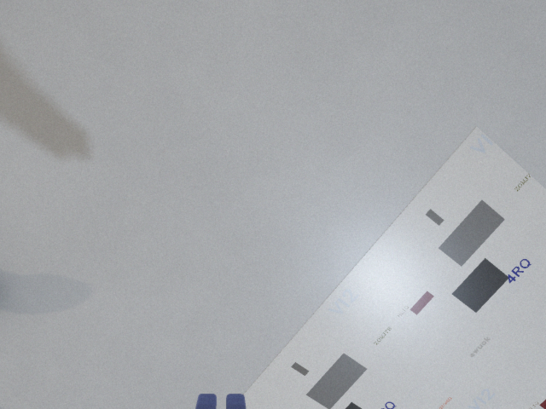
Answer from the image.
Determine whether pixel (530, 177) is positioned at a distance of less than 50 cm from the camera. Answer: Yes
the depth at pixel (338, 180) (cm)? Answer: 21.9
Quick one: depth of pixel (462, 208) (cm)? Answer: 23.1
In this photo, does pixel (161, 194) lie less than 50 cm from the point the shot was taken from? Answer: Yes
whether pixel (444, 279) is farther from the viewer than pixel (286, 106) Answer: Yes
